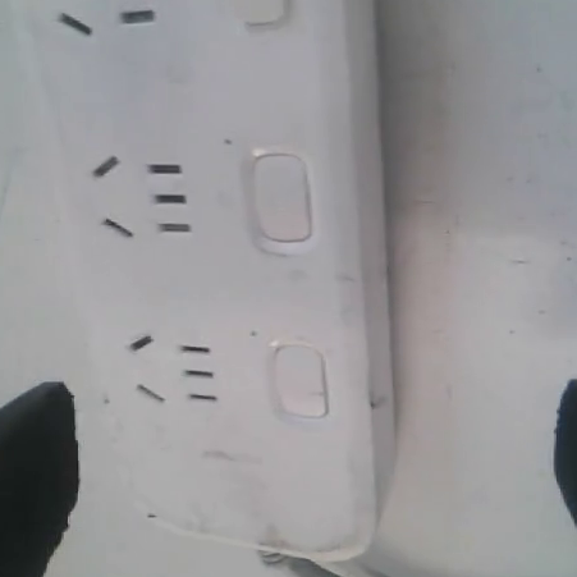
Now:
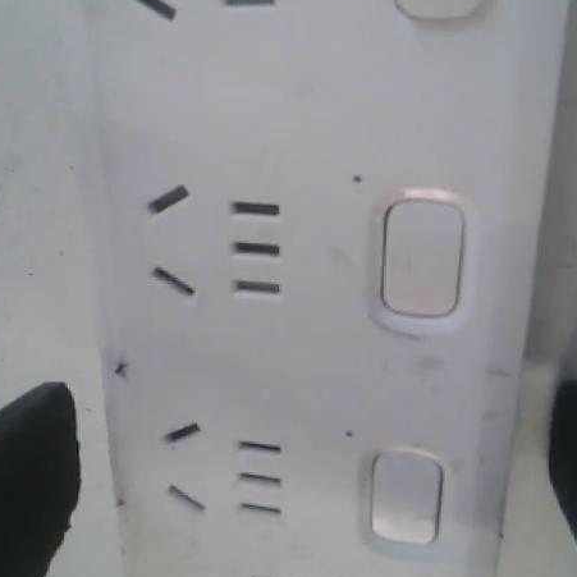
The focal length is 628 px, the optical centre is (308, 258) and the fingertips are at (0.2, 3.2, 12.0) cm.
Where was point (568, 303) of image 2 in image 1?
[433, 234]
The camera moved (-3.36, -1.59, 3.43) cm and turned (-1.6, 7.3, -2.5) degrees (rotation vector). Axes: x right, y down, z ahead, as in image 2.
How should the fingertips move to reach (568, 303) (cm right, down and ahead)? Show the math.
Same point in image 1: (433, 234)
Lens distortion: small
Corrected for the turn = (433, 234) rotated by (1.6, -7.3, 2.5) degrees = (353, 221)
Shift in x = 353 − 568 = -215 px
Pixels from centre = 353 − 308 = 45 px
Depth = (focal length × move right − pixels from centre × move ahead) ÷ shift = (628 × (-3.36) − 45 × 3.43) ÷ (-215) = (-2110.08 − 154.35) ÷ (-215) = -2264.43 ÷ (-215) = 10.5 cm
Right of the camera = (x − centre x) × depth ÷ focal length = (568 − 308) × 10.5 ÷ 628 = 4.3 cm
Down from the camera = (y − centre y) × depth ÷ focal length = (303 − 258) × 10.5 ÷ 628 = 0.8 cm
From the fingertips = (right, down, depth) − fingertips = (4.3, 0.8, 10.5) − (0.2, 3.2, 12.0) = (4.1, -2.4, -1.5) cm
Between the fingers? no
